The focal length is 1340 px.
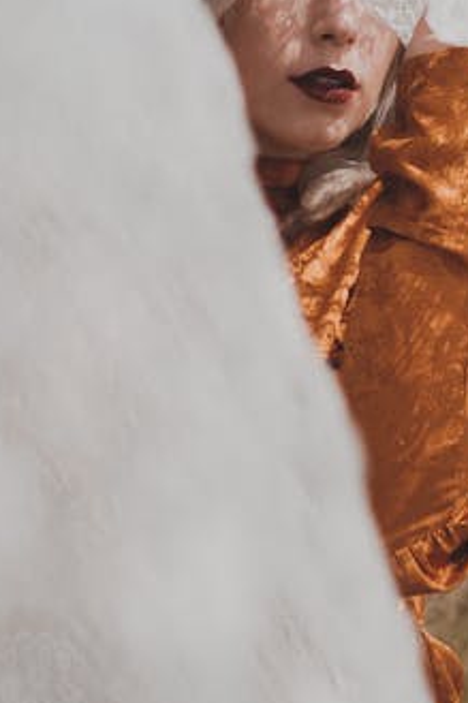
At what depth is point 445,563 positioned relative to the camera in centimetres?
115

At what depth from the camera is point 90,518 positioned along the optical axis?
69 centimetres

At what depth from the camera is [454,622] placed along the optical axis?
277 centimetres

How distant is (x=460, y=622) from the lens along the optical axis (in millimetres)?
2768

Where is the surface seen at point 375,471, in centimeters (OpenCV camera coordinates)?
(11, 9, 102)

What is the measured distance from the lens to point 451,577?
3.81ft

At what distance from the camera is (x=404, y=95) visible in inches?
42.7

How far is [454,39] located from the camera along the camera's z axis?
934mm

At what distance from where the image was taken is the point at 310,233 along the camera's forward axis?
1207 millimetres

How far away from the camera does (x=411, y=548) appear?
3.63 feet

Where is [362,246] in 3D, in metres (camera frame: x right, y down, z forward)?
(0.11, -0.09, 1.18)

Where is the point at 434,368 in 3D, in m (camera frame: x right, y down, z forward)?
(0.16, 0.01, 1.03)
